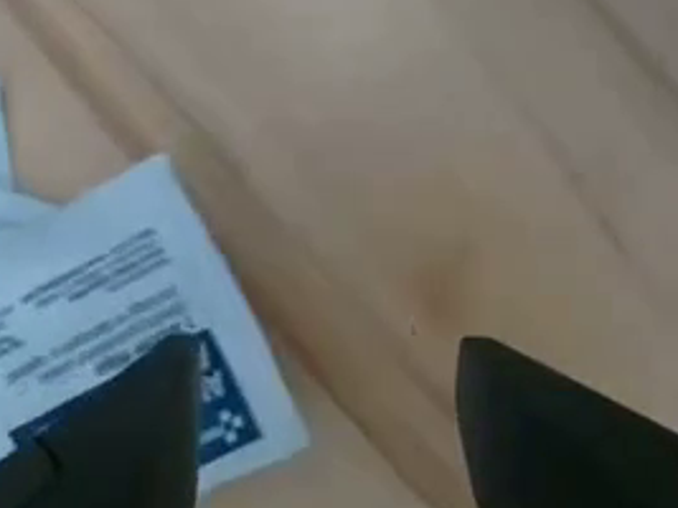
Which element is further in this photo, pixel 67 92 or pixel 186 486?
pixel 67 92

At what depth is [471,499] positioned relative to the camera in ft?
0.440

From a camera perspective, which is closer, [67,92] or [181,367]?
[181,367]

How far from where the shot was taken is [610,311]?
13.3 centimetres

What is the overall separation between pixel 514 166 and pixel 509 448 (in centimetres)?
5.3

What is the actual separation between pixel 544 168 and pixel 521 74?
0.015m

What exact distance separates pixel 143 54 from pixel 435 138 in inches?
1.88

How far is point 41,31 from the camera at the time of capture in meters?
0.126

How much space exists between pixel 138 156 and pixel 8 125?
0.070 ft

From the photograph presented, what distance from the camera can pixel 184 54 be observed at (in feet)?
0.419

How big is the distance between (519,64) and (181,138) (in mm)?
54

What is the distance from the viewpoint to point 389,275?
0.431ft

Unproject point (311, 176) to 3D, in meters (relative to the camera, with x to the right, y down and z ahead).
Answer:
(-0.005, -0.012, 0.130)

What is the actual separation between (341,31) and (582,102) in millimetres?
39

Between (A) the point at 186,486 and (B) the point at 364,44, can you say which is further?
(B) the point at 364,44

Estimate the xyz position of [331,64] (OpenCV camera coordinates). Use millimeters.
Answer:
(-1, -30, 129)

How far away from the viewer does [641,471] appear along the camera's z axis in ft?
0.238

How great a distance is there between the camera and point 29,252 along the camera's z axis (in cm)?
12.6

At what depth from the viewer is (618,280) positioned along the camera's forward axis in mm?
133

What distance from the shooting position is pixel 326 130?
12.9 centimetres

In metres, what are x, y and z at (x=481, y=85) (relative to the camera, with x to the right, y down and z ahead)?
(0.022, -0.026, 0.130)
